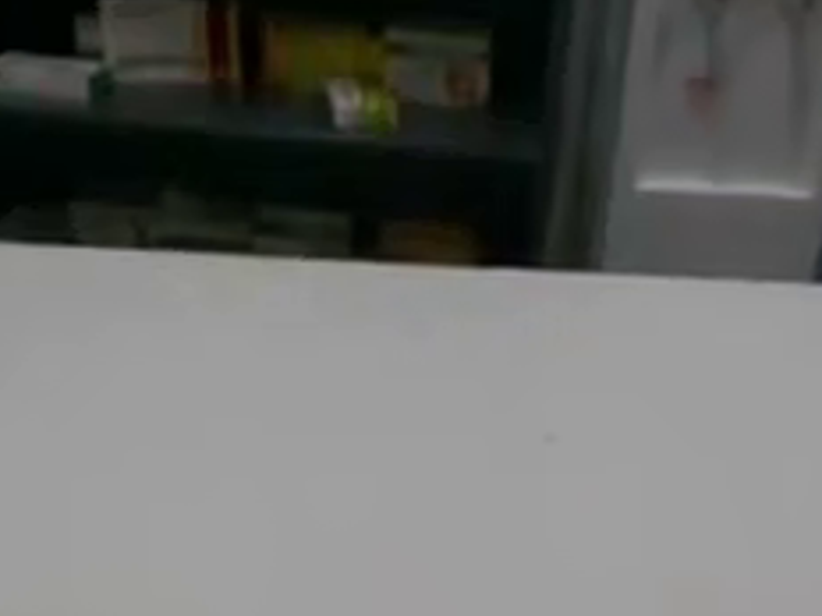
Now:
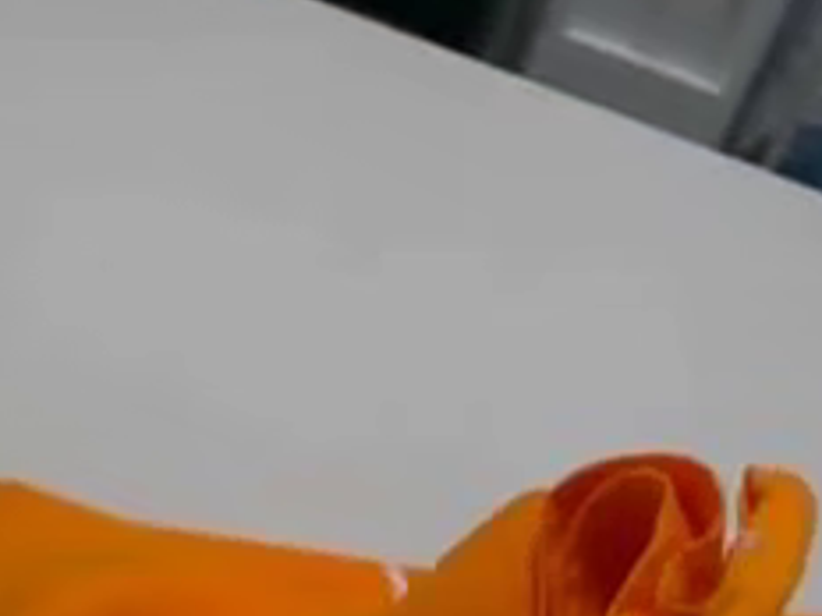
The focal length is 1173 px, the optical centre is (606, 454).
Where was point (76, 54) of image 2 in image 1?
[294, 448]
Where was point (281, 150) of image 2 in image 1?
[579, 489]
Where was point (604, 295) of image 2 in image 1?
out of view
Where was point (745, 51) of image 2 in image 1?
out of view
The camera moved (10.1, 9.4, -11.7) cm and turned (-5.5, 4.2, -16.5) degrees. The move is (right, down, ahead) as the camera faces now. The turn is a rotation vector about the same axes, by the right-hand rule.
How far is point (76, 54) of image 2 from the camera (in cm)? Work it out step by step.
Match in image 1: (294, 448)
Lens distortion: small
Corrected for the turn = (294, 448) rotated by (5.5, -4.2, 16.5) degrees = (229, 231)
Parallax in y = 231 - 54 = 177 px
Pixels from centre = 231 - 454 = -223 px
Depth = (focal length * move down - pixels from centre * move ahead) / parallax = (1173 * 9.4 - (-223) * (-11.7)) / 177 = (11026.2 - 2609.1) / 177 = 8417.1 / 177 = 47.6 cm
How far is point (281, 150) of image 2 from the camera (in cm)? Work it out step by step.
Match in image 1: (579, 489)
Lens distortion: small
Corrected for the turn = (579, 489) rotated by (5.5, -4.2, 16.5) degrees = (501, 356)
Parallax in x = 501 - 281 = 220 px
Pixels from centre = 501 - 606 = -105 px
Depth = (focal length * move right - pixels from centre * move ahead) / parallax = (1173 * 10.1 - (-105) * (-11.7)) / 220 = (11847.3 - 1228.5) / 220 = 10618.8 / 220 = 48.3 cm
